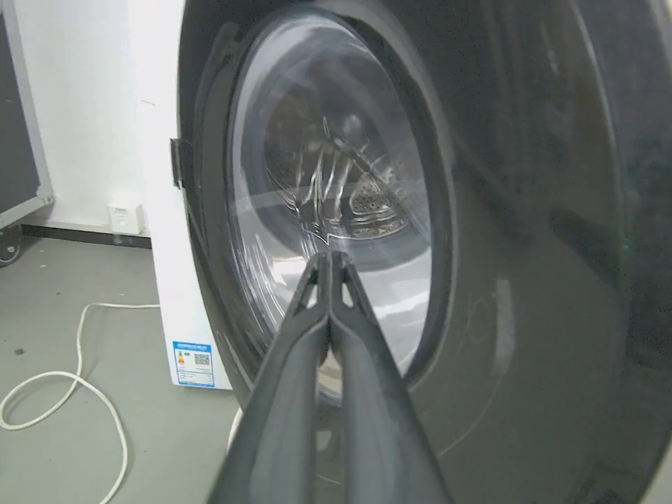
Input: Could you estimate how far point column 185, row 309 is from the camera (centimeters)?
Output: I'd estimate 56.9 centimetres.
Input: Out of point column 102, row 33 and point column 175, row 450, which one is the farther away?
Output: point column 102, row 33
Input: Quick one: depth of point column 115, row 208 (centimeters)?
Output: 107.6 centimetres from the camera.
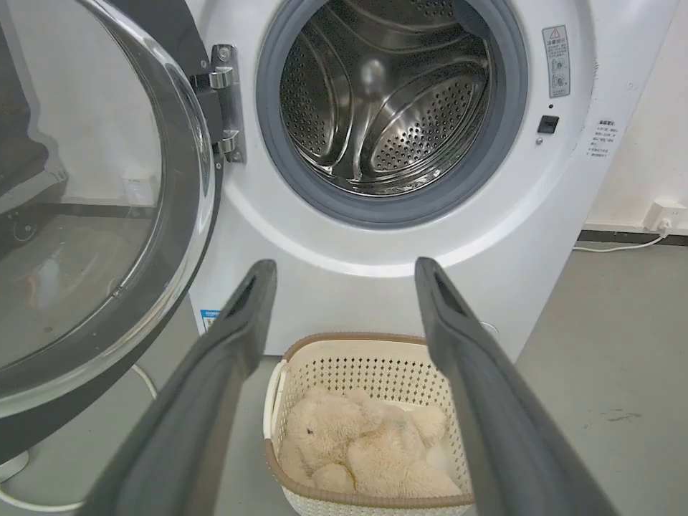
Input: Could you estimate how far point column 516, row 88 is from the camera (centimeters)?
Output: I'd estimate 41.2 centimetres.
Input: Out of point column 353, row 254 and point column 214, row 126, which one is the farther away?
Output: point column 353, row 254
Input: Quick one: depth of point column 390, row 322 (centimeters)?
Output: 61.5 centimetres from the camera.
